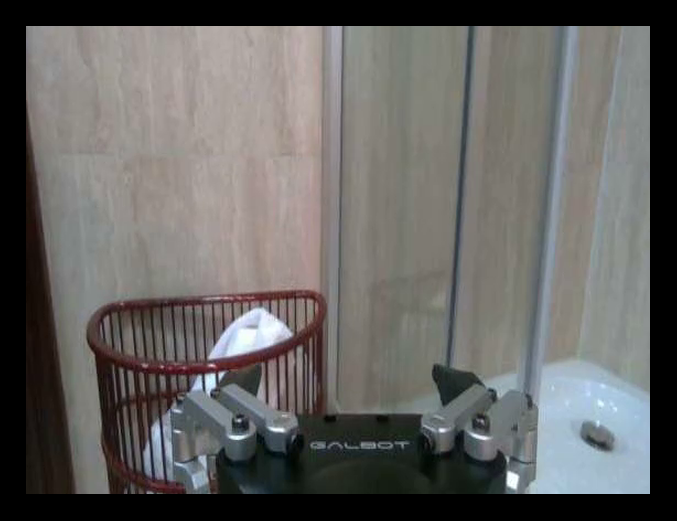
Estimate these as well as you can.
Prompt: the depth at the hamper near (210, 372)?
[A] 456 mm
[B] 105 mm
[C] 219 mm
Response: [A] 456 mm

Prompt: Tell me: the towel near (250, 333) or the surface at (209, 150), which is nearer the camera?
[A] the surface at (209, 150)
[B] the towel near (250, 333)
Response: [B] the towel near (250, 333)

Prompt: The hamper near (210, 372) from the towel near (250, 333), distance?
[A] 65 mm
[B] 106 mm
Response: [B] 106 mm

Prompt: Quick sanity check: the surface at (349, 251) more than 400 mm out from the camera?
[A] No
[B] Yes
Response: [B] Yes

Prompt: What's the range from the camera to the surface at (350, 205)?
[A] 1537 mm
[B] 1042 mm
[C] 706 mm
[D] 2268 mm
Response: [C] 706 mm

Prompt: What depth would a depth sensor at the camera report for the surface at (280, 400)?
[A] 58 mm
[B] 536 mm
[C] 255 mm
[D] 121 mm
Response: [B] 536 mm

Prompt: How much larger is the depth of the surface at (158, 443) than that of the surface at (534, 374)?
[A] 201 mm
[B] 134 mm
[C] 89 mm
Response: [B] 134 mm

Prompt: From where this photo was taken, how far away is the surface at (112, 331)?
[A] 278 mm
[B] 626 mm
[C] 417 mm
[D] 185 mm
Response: [B] 626 mm

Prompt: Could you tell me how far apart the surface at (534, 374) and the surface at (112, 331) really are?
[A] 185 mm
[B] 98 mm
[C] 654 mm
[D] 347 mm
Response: [C] 654 mm

